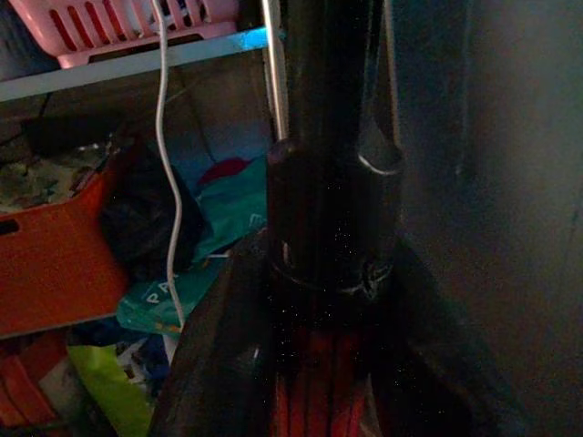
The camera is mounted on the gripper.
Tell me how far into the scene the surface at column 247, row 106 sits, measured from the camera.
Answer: About 808 millimetres
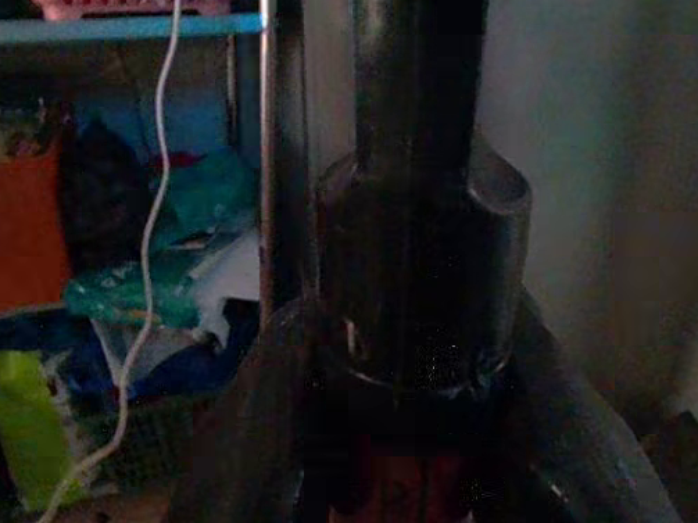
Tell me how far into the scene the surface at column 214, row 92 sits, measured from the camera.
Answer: About 1054 millimetres
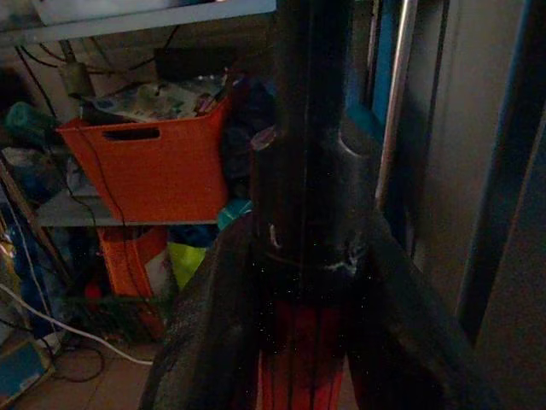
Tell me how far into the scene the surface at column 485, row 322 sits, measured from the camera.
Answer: About 397 millimetres
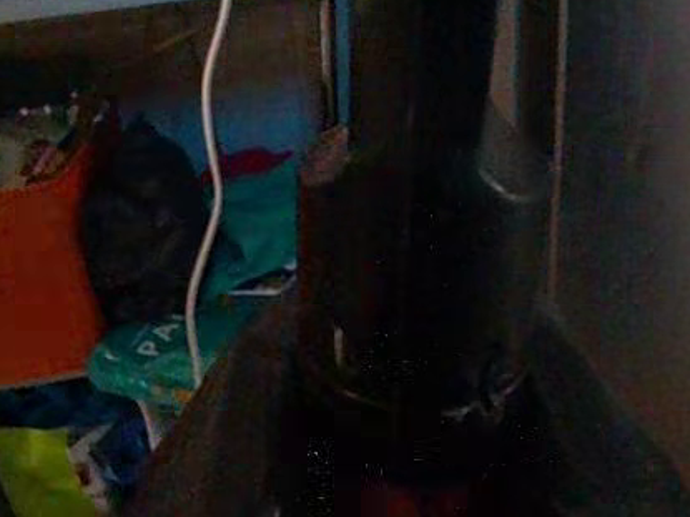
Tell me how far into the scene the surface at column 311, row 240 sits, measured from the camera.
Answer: About 62 millimetres
